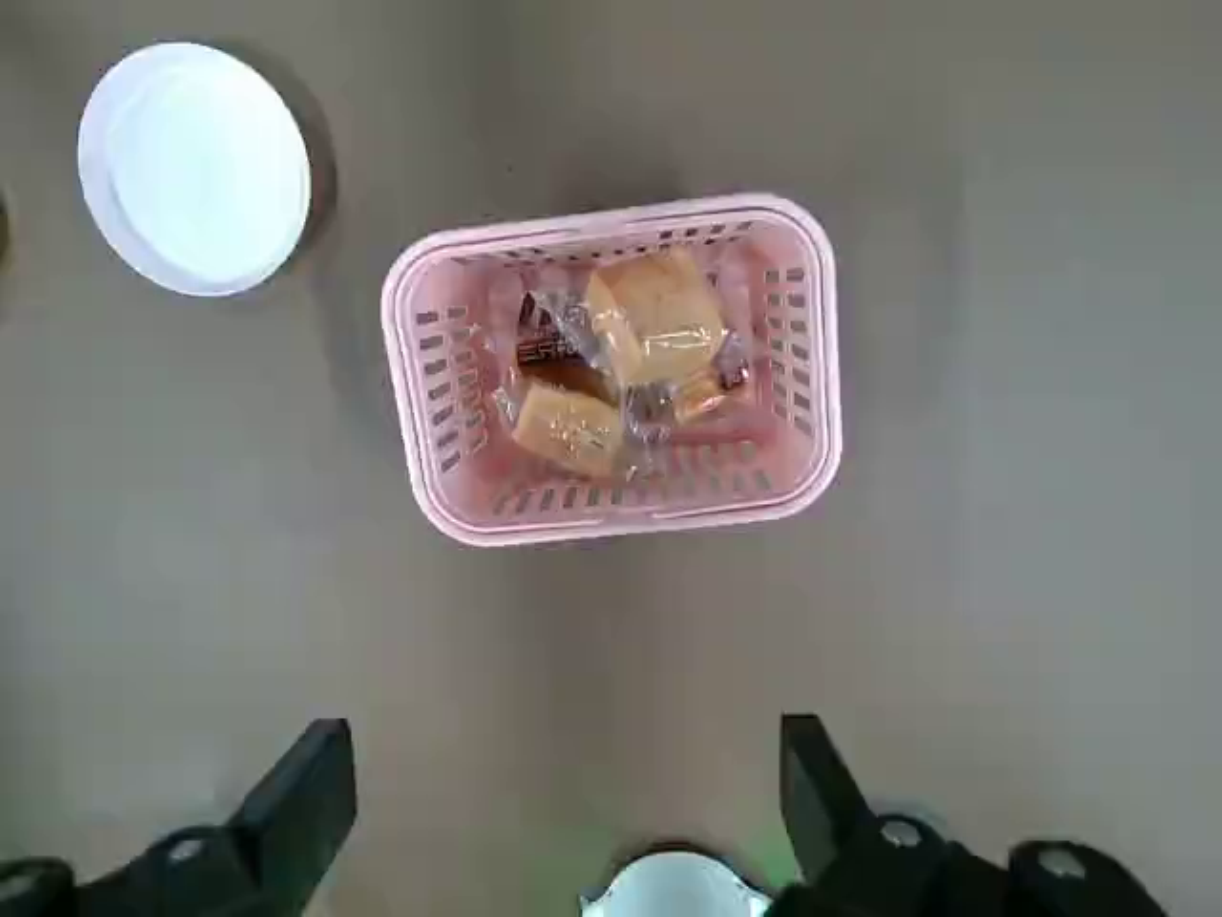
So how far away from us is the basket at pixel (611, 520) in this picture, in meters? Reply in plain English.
The z-distance from the camera to the basket at pixel (611, 520) is 0.478 m.
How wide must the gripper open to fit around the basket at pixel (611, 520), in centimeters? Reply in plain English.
The true width of the basket at pixel (611, 520) is 27.5 cm.
